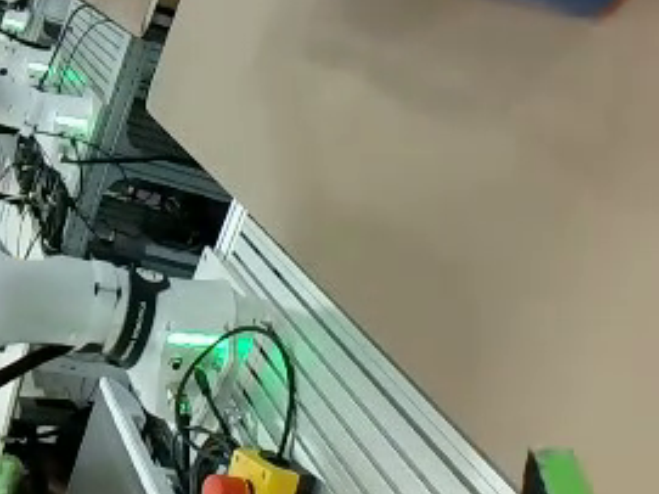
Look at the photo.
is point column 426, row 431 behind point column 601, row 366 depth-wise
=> yep
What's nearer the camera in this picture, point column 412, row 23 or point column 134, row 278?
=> point column 412, row 23
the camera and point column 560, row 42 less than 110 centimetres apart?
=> yep
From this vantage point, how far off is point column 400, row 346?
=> 56.8 centimetres
